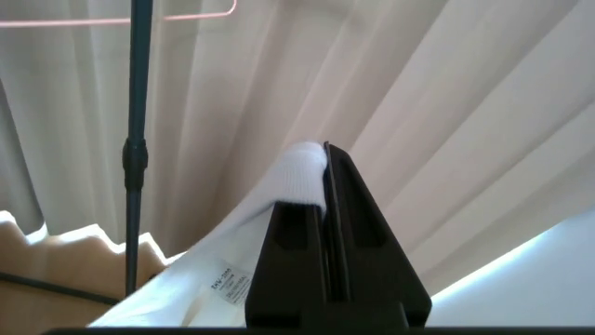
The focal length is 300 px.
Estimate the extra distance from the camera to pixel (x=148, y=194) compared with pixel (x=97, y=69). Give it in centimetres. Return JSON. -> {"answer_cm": 32.3}
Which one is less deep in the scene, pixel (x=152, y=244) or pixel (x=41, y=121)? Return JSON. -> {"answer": "pixel (x=41, y=121)"}
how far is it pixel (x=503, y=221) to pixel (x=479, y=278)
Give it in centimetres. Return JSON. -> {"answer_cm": 27.9}
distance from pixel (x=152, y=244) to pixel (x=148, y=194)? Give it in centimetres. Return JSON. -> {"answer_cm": 30.0}
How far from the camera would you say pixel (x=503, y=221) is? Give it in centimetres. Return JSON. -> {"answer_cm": 83.5}
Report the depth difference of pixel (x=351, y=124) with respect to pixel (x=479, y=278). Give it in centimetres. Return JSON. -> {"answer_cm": -32.2}
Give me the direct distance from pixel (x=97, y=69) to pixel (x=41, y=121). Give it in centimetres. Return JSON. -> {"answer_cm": 25.3}
